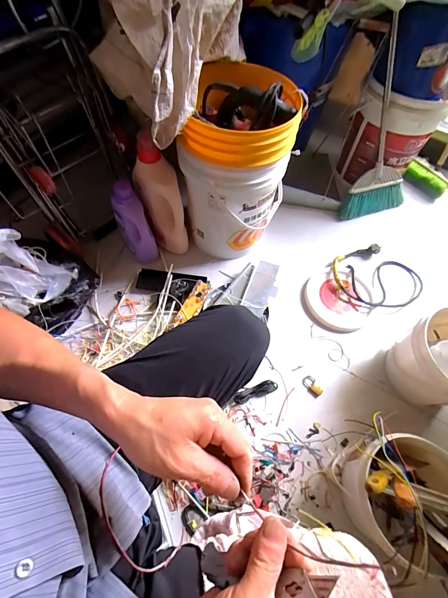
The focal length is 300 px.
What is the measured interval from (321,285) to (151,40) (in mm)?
765

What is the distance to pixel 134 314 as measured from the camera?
0.901m

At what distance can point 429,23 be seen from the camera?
796mm

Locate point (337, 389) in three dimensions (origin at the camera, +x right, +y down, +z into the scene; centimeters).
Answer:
(31.7, 25.2, 82.8)

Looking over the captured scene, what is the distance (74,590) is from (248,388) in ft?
1.901

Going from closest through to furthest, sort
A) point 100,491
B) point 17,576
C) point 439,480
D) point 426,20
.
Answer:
1. point 17,576
2. point 100,491
3. point 439,480
4. point 426,20

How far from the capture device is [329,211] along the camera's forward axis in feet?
3.849

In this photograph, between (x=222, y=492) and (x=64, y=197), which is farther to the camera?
(x=64, y=197)

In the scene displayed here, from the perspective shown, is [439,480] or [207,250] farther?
[207,250]

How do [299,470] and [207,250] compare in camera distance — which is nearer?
[299,470]

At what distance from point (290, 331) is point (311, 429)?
27.8 cm

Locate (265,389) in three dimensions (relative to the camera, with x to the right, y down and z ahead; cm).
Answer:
(11.2, 24.4, 80.3)

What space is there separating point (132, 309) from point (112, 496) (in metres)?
0.623

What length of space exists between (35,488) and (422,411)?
0.920 meters

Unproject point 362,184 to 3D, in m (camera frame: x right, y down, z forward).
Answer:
(0.512, -0.421, 1.089)

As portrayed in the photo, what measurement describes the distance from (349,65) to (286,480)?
4.983 ft

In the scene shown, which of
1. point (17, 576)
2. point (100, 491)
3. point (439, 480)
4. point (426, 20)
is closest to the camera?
point (17, 576)

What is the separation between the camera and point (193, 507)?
2.207 ft

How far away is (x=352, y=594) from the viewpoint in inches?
13.11

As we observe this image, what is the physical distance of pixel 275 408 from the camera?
0.800m

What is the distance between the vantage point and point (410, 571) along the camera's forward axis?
0.533m

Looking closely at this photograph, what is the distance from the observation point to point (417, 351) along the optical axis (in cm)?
71.6

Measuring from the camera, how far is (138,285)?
0.951 m
